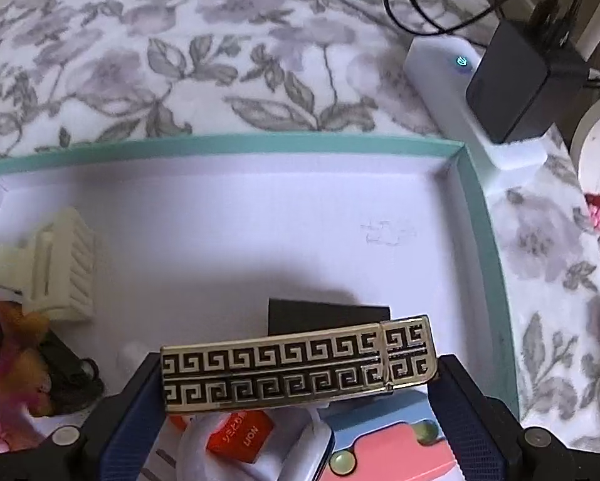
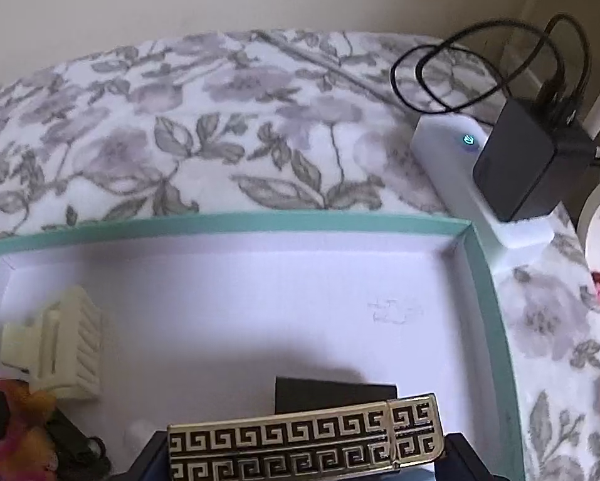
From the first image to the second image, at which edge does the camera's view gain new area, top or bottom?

top

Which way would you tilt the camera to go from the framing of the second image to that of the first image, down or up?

down

